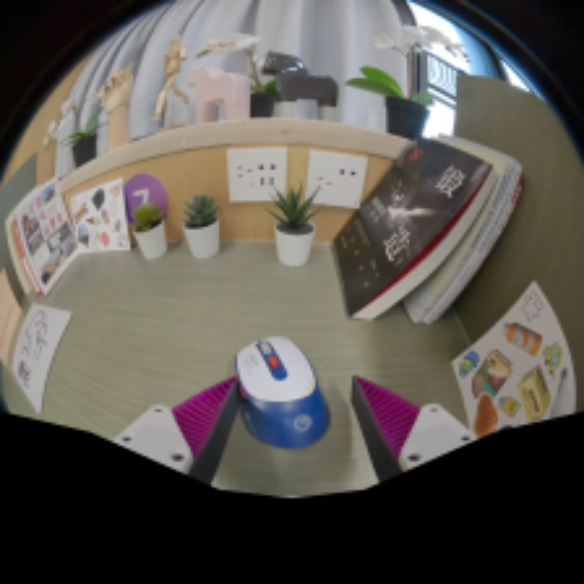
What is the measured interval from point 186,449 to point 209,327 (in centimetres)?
19.2

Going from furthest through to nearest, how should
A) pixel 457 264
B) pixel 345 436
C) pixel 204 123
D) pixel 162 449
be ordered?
pixel 204 123, pixel 457 264, pixel 345 436, pixel 162 449

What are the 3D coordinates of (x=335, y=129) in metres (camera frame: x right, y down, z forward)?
(0.061, -0.231, 0.260)

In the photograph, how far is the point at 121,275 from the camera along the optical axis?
310 millimetres

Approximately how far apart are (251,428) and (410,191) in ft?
1.00

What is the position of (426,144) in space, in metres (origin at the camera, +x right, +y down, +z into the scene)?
(0.182, -0.199, 0.219)

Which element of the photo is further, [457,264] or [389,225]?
[389,225]

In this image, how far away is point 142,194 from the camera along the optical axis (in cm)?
31.6

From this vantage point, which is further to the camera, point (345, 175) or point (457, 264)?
point (345, 175)

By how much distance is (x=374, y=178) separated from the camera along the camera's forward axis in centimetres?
30.8

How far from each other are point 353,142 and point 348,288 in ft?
0.70

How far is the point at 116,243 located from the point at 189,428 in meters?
0.45

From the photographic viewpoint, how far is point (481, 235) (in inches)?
6.89

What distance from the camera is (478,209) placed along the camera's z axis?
6.14 inches

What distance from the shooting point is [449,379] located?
20.4 cm

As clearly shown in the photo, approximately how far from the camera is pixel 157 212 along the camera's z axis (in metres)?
0.31

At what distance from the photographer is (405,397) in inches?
7.62

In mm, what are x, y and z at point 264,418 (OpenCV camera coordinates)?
(-21, 96, 153)

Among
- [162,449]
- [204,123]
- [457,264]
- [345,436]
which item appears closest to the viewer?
[162,449]

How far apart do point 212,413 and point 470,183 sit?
27.4 centimetres

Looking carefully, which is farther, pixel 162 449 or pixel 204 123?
pixel 204 123

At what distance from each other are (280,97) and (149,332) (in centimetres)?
41.1

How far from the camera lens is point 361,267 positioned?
0.28 metres
